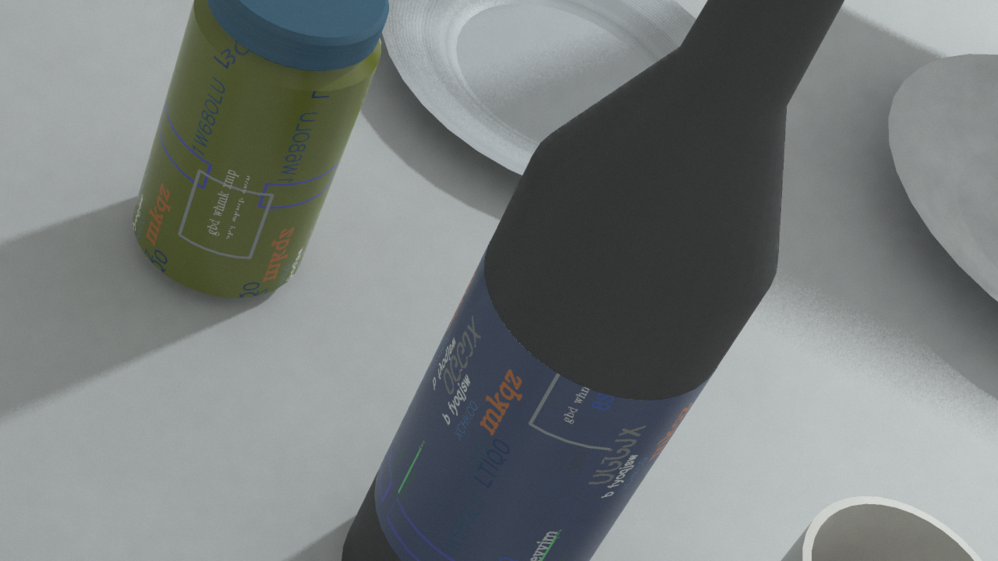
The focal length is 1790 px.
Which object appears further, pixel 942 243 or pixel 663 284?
pixel 942 243

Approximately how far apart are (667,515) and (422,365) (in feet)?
0.360

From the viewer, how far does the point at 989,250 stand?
86.3cm

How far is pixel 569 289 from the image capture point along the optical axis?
0.479m

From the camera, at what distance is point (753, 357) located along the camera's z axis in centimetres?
75.9

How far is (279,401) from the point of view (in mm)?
653

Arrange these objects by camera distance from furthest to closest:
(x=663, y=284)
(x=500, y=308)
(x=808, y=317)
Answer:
1. (x=808, y=317)
2. (x=500, y=308)
3. (x=663, y=284)

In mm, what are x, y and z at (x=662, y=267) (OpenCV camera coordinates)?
(43, -3, 469)

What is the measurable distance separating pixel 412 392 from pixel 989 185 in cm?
36.9

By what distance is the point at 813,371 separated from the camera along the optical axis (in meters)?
0.766

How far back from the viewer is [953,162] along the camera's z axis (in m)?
0.901

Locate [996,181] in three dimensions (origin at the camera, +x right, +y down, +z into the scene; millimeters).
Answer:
(252, -50, 906)

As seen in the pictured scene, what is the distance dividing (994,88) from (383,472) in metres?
0.495

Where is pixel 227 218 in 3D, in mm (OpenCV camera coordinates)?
(-98, -22, 641)

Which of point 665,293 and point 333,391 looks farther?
point 333,391

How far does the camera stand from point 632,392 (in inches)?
19.57

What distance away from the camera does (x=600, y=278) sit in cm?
47.2

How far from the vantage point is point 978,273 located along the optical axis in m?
0.822

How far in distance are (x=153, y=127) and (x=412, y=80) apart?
11.9 cm

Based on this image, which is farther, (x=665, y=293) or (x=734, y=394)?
(x=734, y=394)

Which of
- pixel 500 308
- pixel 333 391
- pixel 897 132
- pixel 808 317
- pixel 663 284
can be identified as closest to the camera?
pixel 663 284

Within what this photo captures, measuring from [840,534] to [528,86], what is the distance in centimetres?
31.7

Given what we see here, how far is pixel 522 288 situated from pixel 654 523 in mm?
211
